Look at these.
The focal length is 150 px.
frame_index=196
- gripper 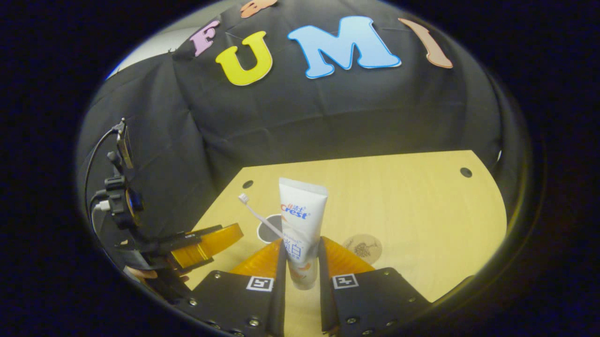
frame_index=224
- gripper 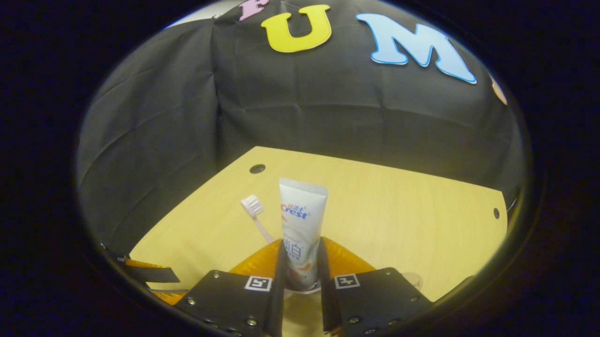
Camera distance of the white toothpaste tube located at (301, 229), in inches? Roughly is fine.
4 in

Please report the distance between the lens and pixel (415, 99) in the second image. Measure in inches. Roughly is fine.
11 in

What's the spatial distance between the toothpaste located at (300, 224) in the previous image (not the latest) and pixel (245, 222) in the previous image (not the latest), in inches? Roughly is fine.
16 in

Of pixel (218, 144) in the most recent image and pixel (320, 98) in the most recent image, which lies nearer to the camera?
pixel (320, 98) in the most recent image

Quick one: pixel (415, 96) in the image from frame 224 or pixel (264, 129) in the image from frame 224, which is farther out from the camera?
pixel (264, 129) in the image from frame 224

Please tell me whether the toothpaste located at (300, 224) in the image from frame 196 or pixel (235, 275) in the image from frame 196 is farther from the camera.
the toothpaste located at (300, 224) in the image from frame 196

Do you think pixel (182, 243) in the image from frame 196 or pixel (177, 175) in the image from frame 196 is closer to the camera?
pixel (182, 243) in the image from frame 196

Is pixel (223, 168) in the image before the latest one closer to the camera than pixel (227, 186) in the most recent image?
no

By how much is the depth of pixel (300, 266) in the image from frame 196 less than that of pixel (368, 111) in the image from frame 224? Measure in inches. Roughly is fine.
11 in

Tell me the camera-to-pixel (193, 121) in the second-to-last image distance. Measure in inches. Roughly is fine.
30 in

